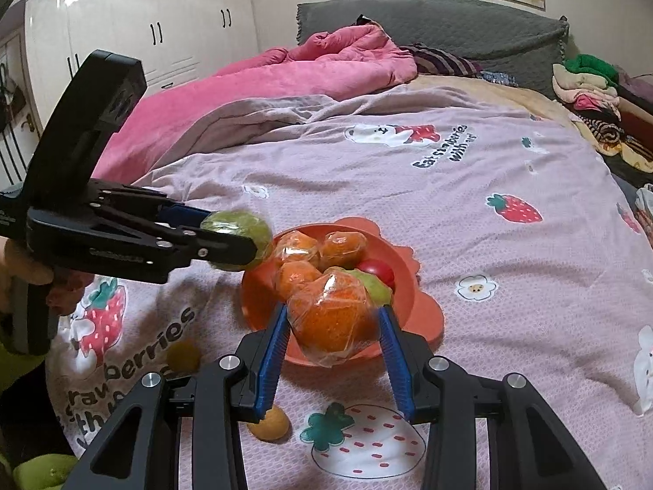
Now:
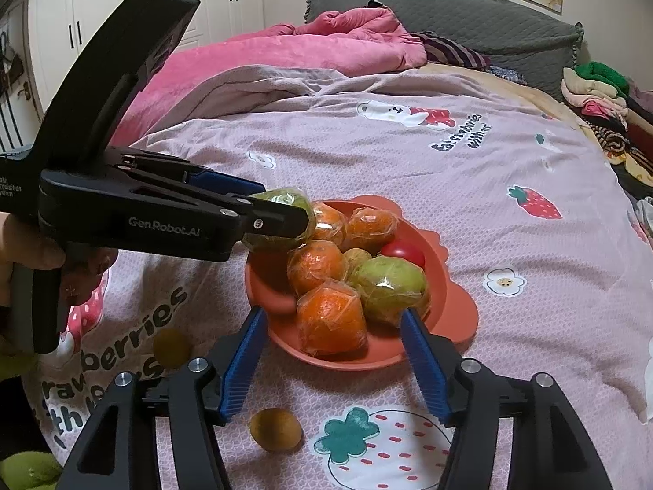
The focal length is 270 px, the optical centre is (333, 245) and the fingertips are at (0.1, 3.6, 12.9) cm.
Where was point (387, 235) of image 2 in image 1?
[356, 254]
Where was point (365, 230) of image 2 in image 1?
[338, 250]
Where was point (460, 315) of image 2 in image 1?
[426, 321]
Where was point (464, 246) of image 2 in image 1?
[438, 257]
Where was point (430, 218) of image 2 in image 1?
[406, 234]
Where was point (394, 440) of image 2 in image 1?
[368, 430]
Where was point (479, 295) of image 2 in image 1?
[450, 302]
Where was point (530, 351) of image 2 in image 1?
[498, 351]
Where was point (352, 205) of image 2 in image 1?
[332, 228]
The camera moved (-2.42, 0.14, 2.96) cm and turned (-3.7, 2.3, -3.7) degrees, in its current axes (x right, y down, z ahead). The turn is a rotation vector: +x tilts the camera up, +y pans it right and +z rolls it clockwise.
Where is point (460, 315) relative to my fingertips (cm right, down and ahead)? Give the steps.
In image 1: (426, 321)
Lens distortion: too large to triangulate
Depth by eye ≈ 14.3 cm
Right of the camera ≈ 7.4 cm
Down from the camera ≈ 4.1 cm
From the fingertips = (right, down, depth) − fingertips = (7.4, 4.1, 14.3) − (0.1, 3.6, 12.9) = (7.3, 0.5, 1.4) cm
Between the fingers? no
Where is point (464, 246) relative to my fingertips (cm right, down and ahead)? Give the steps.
In image 1: (438, 257)
Lens distortion: too large to triangulate
Depth by eye ≈ 20.2 cm
Right of the camera ≈ 10.7 cm
Down from the camera ≈ 0.1 cm
From the fingertips = (right, down, depth) − fingertips = (10.7, 0.1, 20.2) − (0.1, 3.6, 12.9) = (10.6, -3.5, 7.3) cm
Between the fingers? no
